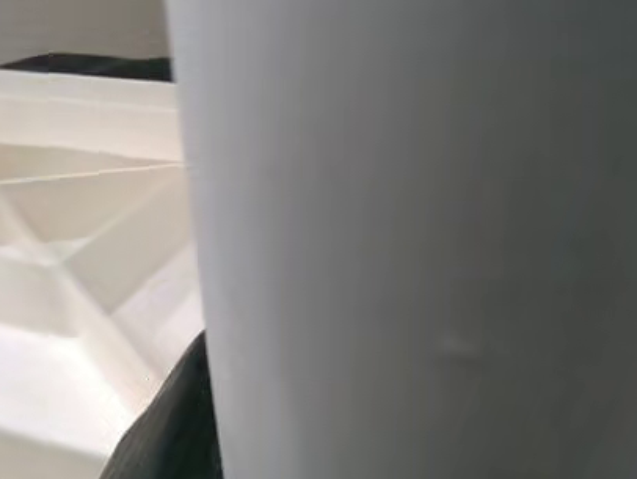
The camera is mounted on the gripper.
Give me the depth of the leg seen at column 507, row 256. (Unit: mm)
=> about 46 millimeters
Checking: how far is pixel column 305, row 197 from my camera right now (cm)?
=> about 4.9 centimeters
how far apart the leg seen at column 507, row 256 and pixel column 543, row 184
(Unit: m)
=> about 0.006 meters
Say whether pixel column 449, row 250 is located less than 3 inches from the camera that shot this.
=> yes
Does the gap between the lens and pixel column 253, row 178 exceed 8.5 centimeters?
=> no
